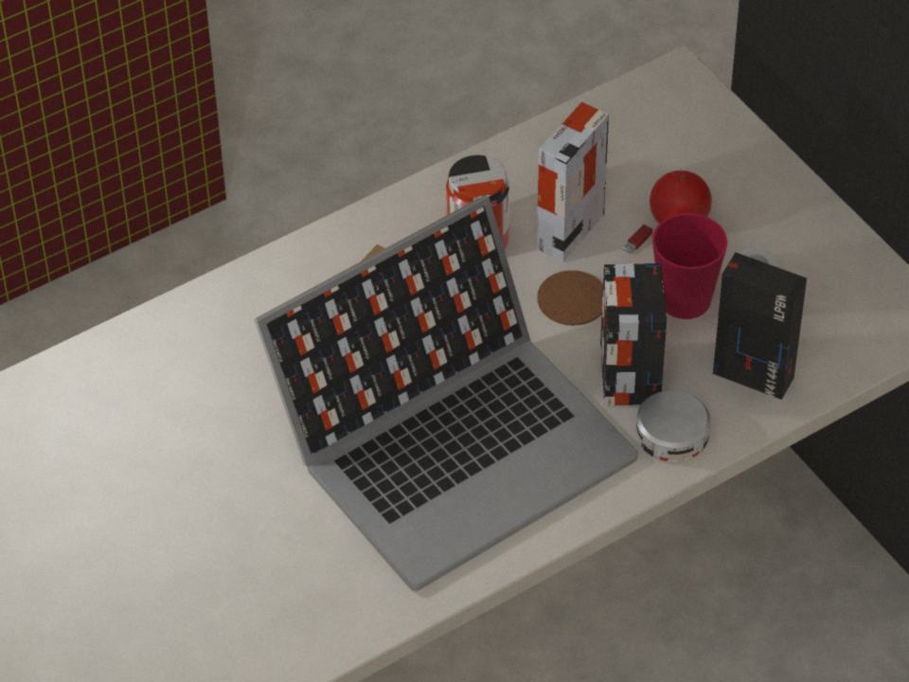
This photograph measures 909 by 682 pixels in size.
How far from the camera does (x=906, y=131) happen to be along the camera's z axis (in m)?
3.524

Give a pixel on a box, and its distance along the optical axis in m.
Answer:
[572, 181], 3.384 m

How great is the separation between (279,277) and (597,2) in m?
1.503

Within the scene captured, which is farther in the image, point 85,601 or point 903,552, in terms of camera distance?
point 903,552

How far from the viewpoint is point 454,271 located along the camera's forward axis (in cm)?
329.5

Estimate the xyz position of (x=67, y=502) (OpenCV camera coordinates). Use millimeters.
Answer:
(-442, 184, 3246)

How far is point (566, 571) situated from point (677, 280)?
811mm

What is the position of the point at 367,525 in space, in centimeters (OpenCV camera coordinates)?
(-9.8, 20.8, 320.7)

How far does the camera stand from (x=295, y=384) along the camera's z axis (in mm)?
3222

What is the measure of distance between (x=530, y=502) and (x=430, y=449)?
0.137m

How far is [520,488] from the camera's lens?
323.9 centimetres

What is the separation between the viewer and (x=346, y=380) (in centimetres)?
325.7

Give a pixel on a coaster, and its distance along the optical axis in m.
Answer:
(571, 297), 3.434 m

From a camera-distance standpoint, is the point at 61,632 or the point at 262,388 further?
the point at 262,388

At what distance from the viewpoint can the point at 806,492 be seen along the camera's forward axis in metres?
4.137

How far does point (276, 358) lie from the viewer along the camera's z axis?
10.497 ft

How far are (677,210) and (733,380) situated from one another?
23.8cm

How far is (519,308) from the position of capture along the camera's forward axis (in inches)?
132.27
